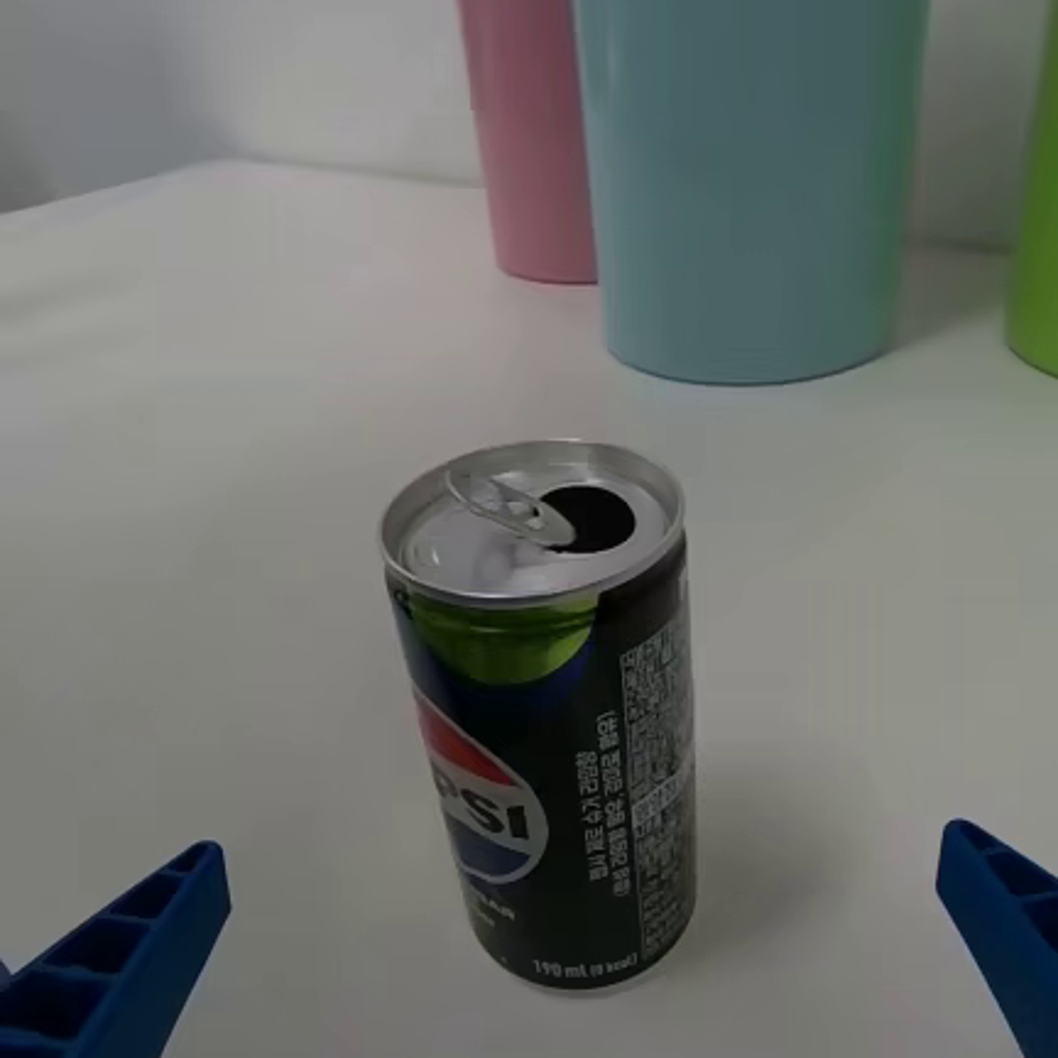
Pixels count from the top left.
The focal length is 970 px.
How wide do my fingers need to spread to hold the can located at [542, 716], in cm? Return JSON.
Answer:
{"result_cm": 5.0}
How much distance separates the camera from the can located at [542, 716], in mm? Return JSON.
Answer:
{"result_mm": 155}
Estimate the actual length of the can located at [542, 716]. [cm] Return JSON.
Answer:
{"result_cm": 11.0}
